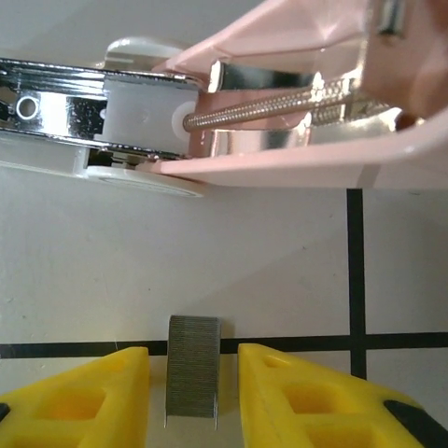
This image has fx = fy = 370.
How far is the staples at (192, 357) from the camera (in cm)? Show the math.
True span ≈ 2.6 cm
Edges: (191, 417), (194, 316)
Span in the image = √((194 - 191)² + (417 - 316)²) = 101 px
Depth = focal length · true span / span in the image = 370 · 2.6 / 101 = 9.5 cm
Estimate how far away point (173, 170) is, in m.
0.07
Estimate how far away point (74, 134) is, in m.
0.08
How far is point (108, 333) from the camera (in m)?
0.10
